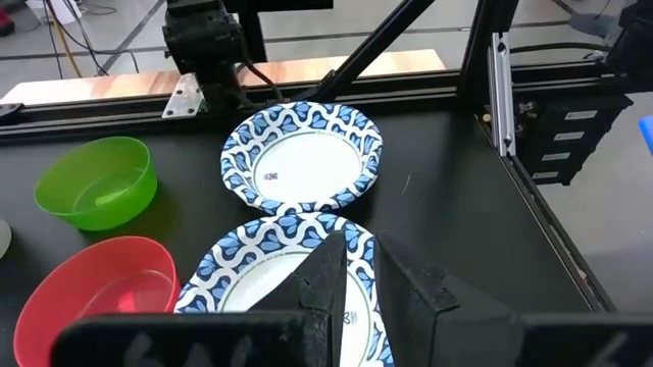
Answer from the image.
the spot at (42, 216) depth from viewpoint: 379mm
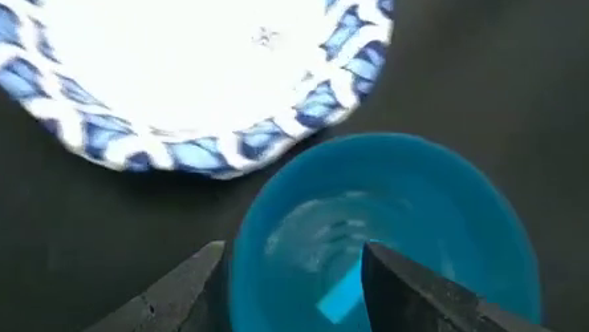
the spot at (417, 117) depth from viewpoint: 227mm
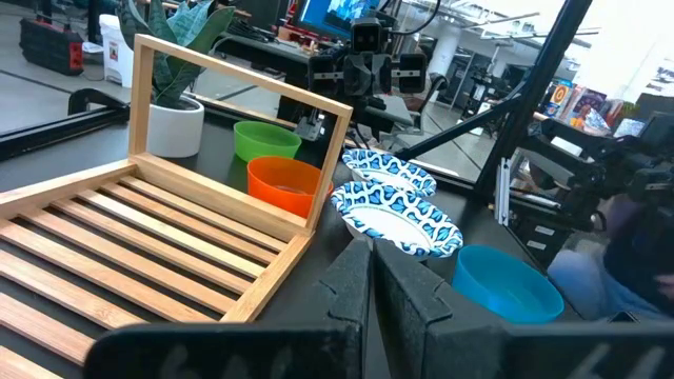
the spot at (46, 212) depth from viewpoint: 321mm
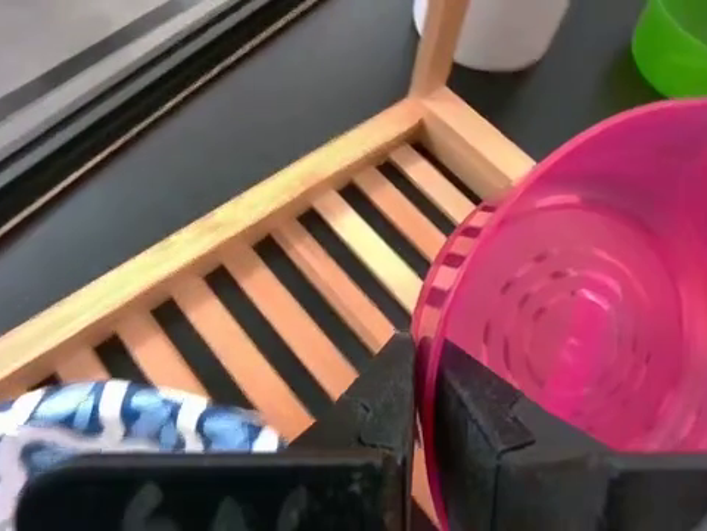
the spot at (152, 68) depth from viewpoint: 268mm
